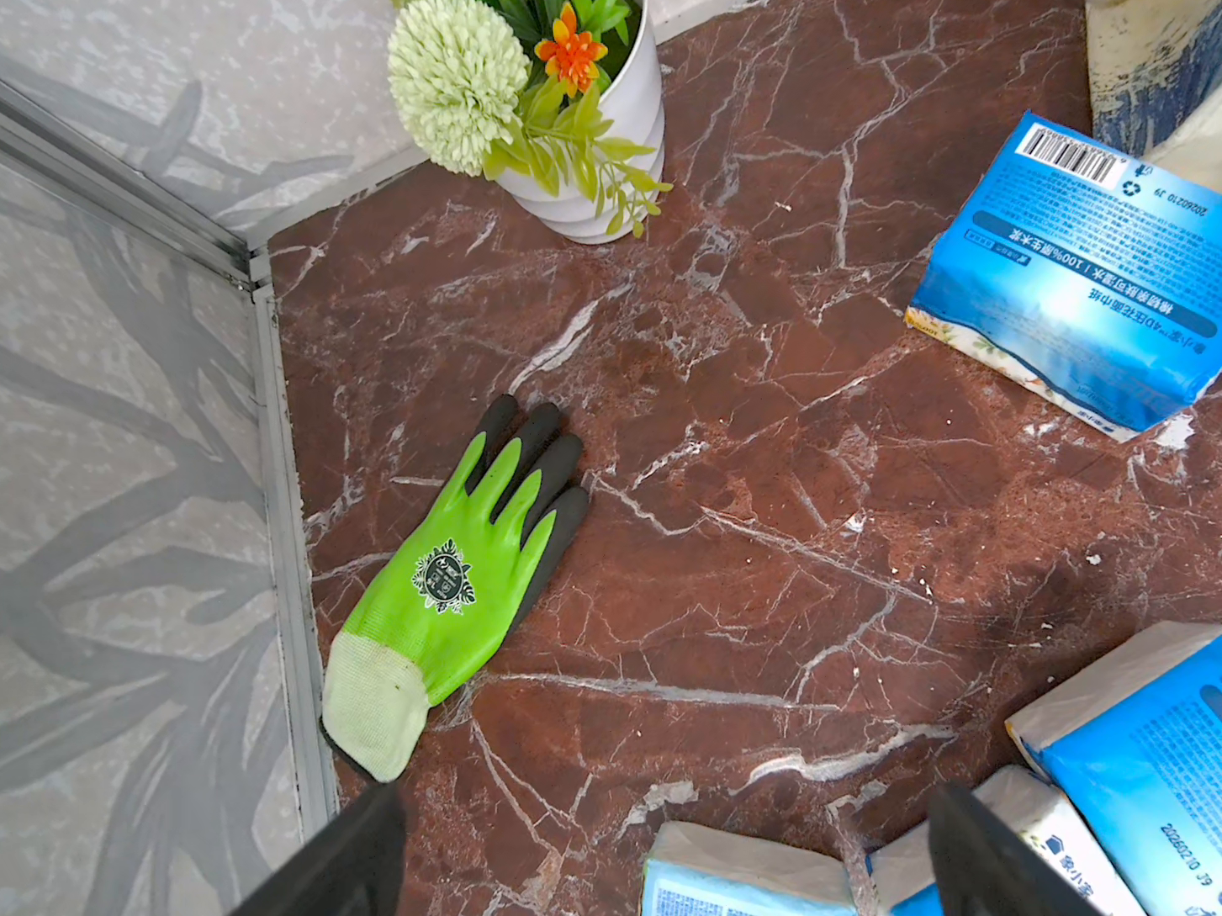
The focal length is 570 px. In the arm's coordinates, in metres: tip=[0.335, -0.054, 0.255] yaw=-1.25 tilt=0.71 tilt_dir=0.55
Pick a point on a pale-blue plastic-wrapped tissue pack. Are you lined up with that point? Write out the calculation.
Pale-blue plastic-wrapped tissue pack: pixel (1098, 279)
Where the gripper would land if lowered vertically: (757, 684)
Offset right in the picture ≈ 0.166 m
Offset up in the picture ≈ 0.173 m
Picture right, in the arm's axes = (cos(yaw), sin(yaw)) = (cos(-1.25), sin(-1.25)) = (0.315, -0.949)
Picture up, in the arm's axes = (-sin(yaw), cos(yaw)) = (0.949, 0.315)
Move = offset right × picture right + offset up × picture up = 0.166 × (0.315, -0.949) + 0.173 × (0.949, 0.315) = (0.216, -0.103) m
Goal = tip + move = (0.335, -0.054) + (0.216, -0.103) = (0.551, -0.157) m
Length of the move = √(0.216² + (-0.103)²) = 0.239 m
Lined up (within 0.02 m)? 0.239 ≥ 0.02, so no
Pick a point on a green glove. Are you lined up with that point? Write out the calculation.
Green glove: pixel (465, 577)
Where the gripper would land if lowered vertically: (757, 684)
Offset right in the picture ≈ -0.181 m
Offset up in the picture ≈ 0.061 m
Picture right, in the arm's axes = (cos(yaw), sin(yaw)) = (cos(-1.25), sin(-1.25)) = (0.315, -0.949)
Picture up, in the arm's axes = (-sin(yaw), cos(yaw)) = (0.949, 0.315)
Move = offset right × picture right + offset up × picture up = -0.181 × (0.315, -0.949) + 0.061 × (0.949, 0.315) = (0.001, 0.191) m
Goal = tip + move = (0.335, -0.054) + (0.001, 0.191) = (0.336, 0.137) m
Length of the move = √(0.001² + 0.191²) = 0.191 m
Lined up (within 0.02 m)? 0.191 ≥ 0.02, so no
